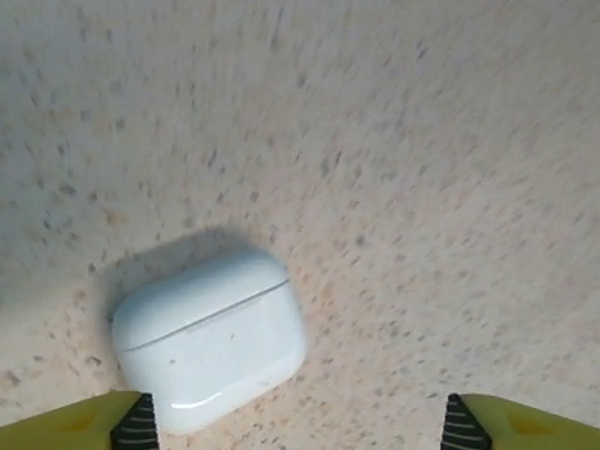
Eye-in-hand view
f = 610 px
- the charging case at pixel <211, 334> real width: 5.6cm
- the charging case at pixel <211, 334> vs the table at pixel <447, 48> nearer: The charging case
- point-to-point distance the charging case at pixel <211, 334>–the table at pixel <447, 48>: 19.1cm
